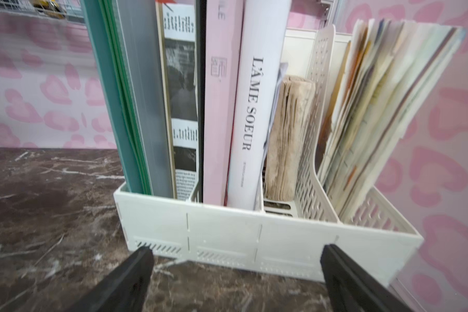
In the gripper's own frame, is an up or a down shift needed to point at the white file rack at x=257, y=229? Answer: Down.
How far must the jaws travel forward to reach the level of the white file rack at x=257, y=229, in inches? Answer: 2.9 in.
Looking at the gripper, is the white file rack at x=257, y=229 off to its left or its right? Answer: Right.
